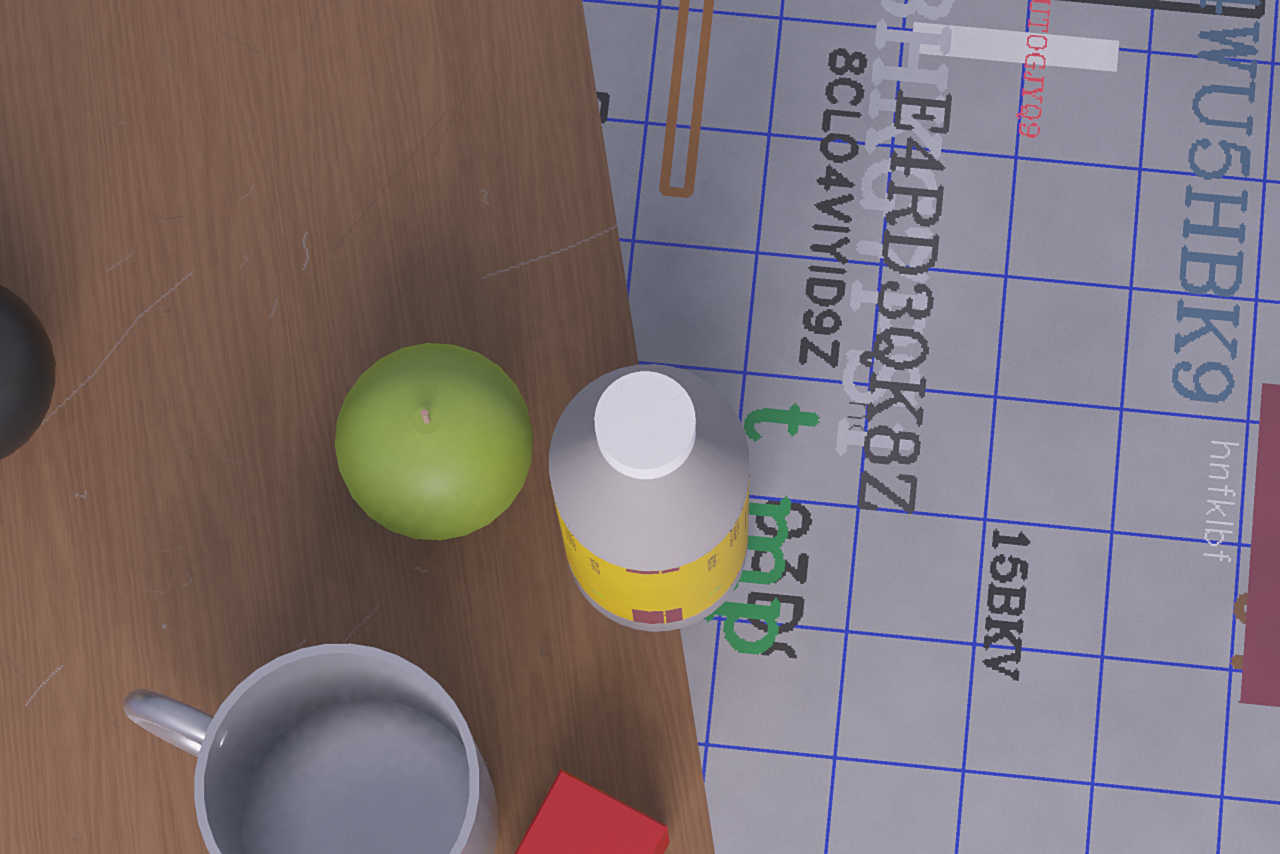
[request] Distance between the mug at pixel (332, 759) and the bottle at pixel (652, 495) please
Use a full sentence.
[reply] As the crow flies, the mug at pixel (332, 759) to the bottle at pixel (652, 495) is 19 cm.
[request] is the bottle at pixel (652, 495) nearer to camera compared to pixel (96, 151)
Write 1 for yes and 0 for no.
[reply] 1
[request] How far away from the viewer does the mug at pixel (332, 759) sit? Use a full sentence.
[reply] Measured from the camera, the mug at pixel (332, 759) is 124 cm away.
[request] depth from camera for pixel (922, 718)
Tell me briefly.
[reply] In camera coordinates, pixel (922, 718) has a depth of 124 cm.
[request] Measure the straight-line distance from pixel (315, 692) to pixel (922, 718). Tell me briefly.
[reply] Straight-line distance, pixel (315, 692) to pixel (922, 718): 21 cm.
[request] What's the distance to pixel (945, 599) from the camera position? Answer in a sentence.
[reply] The distance between the camera and pixel (945, 599) comes out to 125 cm.
